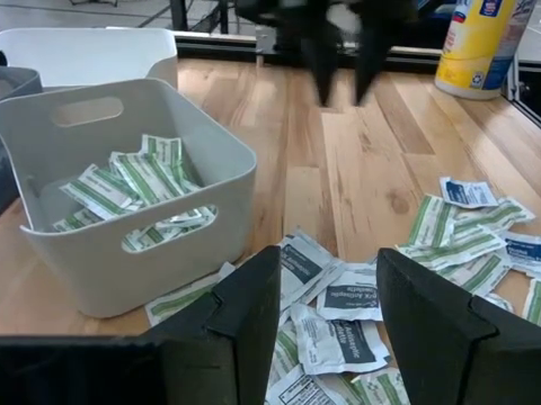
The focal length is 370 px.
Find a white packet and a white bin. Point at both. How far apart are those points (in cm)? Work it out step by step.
White packet: pixel (342, 347), depth ≈ 22.6 cm
White bin: pixel (114, 279), depth ≈ 21.3 cm
Offset in the image plane ≈ 14.2 cm
Depth offset = 22.6 - 21.3 = 1.3 cm
Total distance = √(offset in the image plane² + depth offset²) = √(14.2² + 1.3²) = 14.3 cm
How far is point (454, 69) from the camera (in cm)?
54.9
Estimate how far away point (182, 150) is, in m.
0.336
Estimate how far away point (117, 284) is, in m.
0.216
